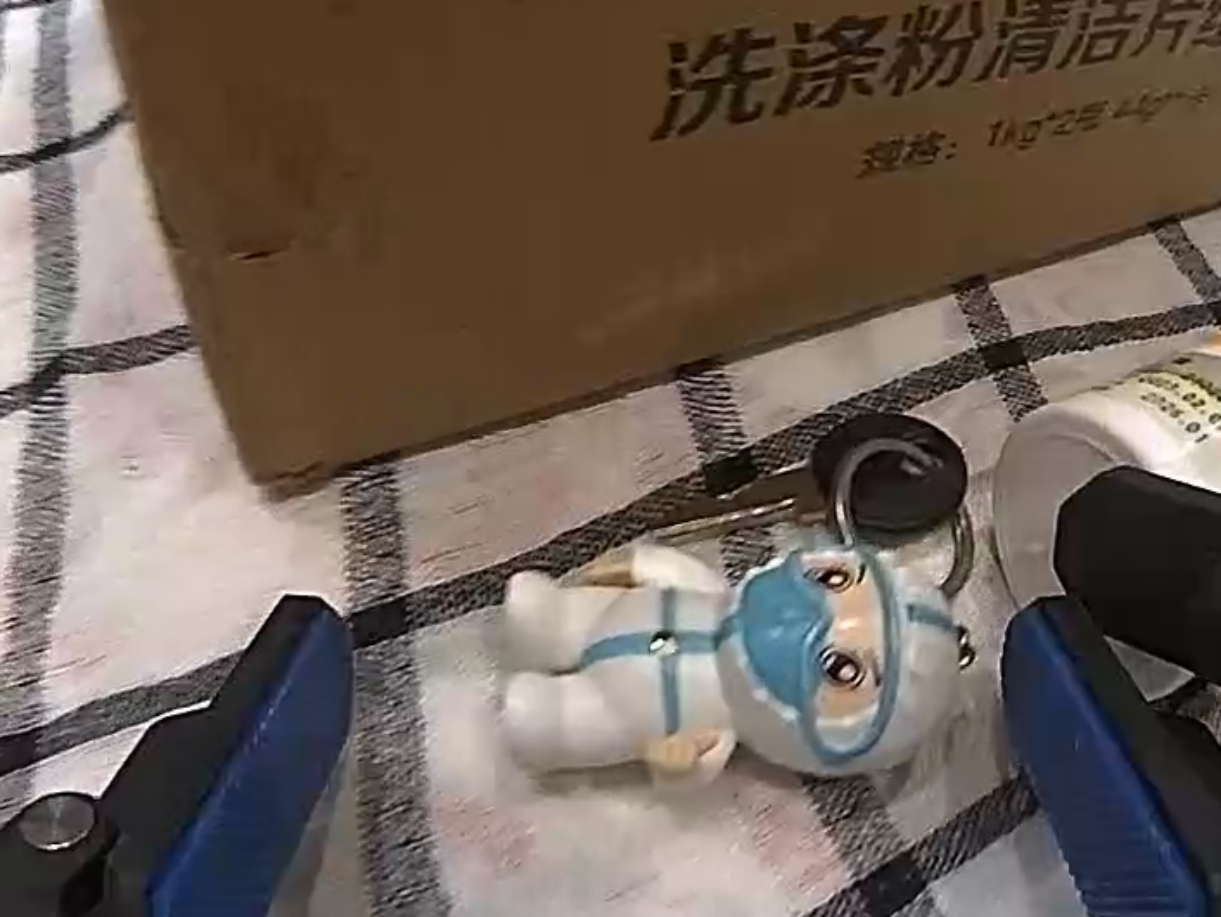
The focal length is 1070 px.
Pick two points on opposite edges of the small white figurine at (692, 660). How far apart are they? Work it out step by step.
True span ≈ 5.1 cm
Endpoints: (505, 659), (965, 663)
Span in the image = √((965 - 505)² + (663 - 659)²) = 460 px
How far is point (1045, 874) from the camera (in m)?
0.113
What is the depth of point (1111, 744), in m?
0.085
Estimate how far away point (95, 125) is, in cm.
17.7
